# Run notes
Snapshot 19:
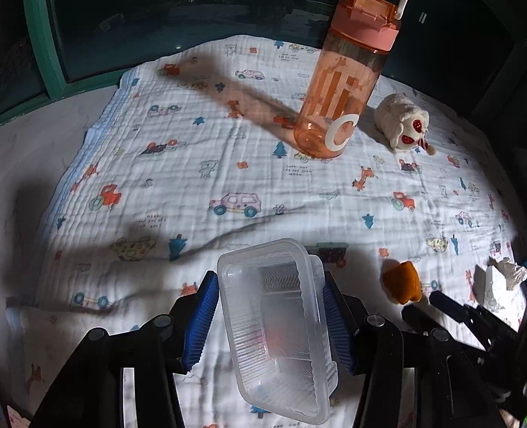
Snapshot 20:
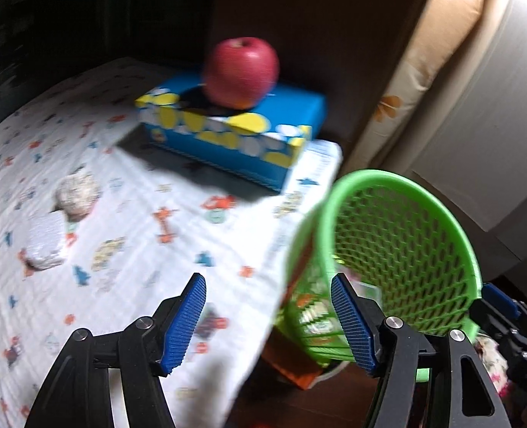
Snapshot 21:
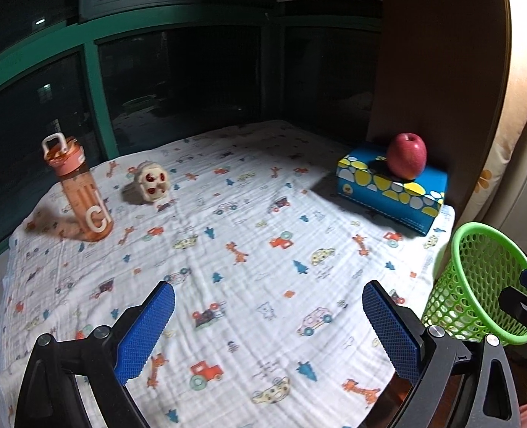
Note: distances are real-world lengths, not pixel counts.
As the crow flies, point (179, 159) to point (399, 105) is 0.613 m.
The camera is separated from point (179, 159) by 0.659 m.
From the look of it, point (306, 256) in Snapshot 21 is 0.375 m from the camera.
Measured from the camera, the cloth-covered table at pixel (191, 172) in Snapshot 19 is 0.259 m away.
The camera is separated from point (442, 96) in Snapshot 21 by 0.347 m.
